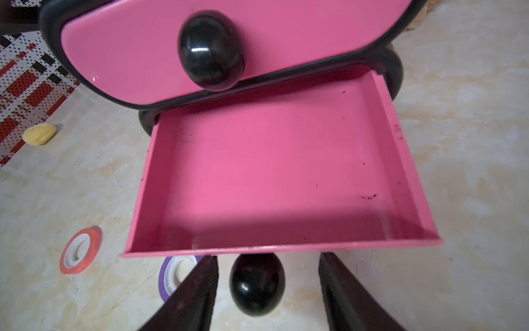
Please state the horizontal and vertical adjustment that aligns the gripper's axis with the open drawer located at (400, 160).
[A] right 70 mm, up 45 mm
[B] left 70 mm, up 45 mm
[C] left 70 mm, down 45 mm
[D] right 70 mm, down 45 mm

A

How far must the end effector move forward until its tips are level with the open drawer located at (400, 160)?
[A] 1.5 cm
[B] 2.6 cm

B

